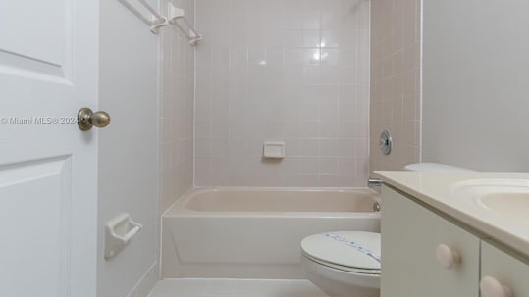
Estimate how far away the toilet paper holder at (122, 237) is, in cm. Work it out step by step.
Endpoints: (138, 222), (105, 259)
True span ≈ 19.5 cm
Apparent span = √((138 - 105)² + (259 - 222)²) = 50 px
Focal length ≈ 280 px
Distance from the camera = focal length × true span / apparent span = 280 × 19.5 / 50 = 109.2 cm
